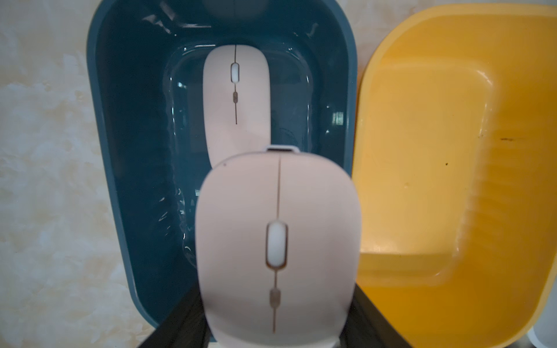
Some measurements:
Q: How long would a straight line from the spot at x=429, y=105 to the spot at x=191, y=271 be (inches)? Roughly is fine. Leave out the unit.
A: 11
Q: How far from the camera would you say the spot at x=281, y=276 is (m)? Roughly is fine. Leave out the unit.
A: 0.06
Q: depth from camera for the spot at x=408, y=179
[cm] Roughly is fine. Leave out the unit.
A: 20
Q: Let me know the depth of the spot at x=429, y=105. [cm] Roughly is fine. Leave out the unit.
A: 18
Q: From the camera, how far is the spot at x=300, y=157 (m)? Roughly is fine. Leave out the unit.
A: 0.06
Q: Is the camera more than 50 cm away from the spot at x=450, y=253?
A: no
